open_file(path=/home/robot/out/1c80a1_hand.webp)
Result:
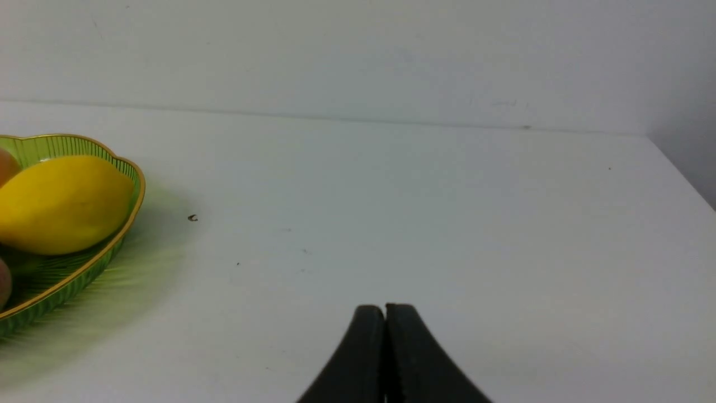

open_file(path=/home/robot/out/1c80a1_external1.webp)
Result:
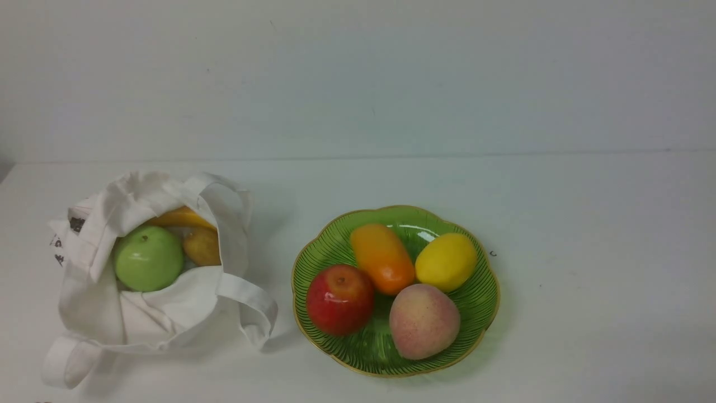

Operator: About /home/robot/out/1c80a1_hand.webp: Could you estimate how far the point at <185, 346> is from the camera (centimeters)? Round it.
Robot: The point at <185, 346> appears at a camera distance of 31cm.
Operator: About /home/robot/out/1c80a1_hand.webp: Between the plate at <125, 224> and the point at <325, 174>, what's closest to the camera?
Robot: Looking at the plate at <125, 224> and the point at <325, 174>, what sits nearer the lens is the plate at <125, 224>.
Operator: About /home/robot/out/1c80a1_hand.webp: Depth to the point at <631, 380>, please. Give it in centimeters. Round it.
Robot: Seen from the camera, the point at <631, 380> lies at a depth of 30cm.
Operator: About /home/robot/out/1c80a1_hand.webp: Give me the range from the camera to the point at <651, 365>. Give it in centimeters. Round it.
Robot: From the lens, the point at <651, 365> is about 31cm away.
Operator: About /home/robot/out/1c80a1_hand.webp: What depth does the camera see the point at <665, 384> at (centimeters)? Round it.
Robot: The depth of the point at <665, 384> is 30cm.
